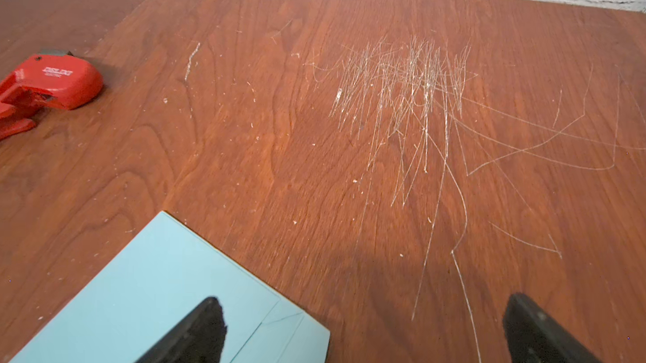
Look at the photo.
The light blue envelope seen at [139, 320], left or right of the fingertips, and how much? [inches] left 4.5 inches
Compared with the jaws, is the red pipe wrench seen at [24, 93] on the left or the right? left
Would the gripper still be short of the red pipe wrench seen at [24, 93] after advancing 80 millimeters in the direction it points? yes
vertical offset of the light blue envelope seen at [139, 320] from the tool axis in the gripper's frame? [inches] down 2.3 inches
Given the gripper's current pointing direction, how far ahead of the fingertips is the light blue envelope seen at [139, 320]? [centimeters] 3.9 centimeters
